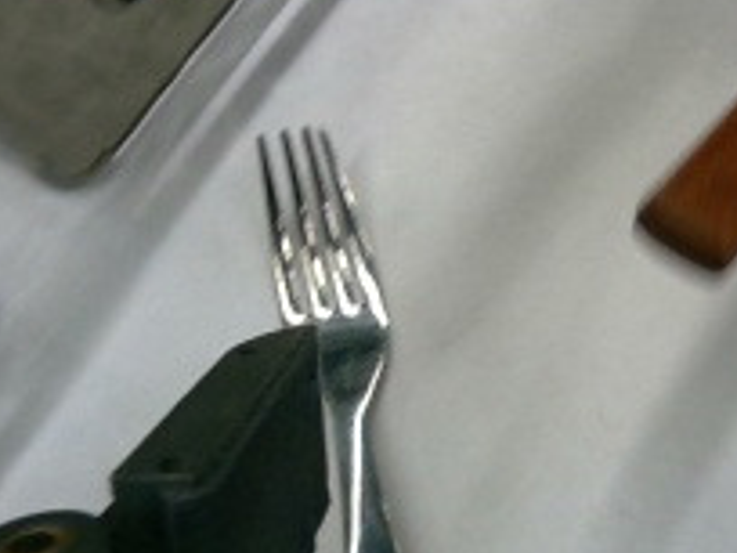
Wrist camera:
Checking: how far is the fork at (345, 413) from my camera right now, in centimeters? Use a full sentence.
The camera is separated from the fork at (345, 413) by 18.3 cm.

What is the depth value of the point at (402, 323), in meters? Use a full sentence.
From where the picture was taken, the point at (402, 323) is about 0.190 m away.

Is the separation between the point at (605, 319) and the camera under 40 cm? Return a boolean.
true

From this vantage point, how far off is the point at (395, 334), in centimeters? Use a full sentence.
From where the picture was taken, the point at (395, 334) is about 18.9 cm away.

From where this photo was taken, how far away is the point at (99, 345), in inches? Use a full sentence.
The z-distance from the camera to the point at (99, 345) is 7.7 in.

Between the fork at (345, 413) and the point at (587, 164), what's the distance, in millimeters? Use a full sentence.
The vector from the fork at (345, 413) to the point at (587, 164) has a length of 88 mm.

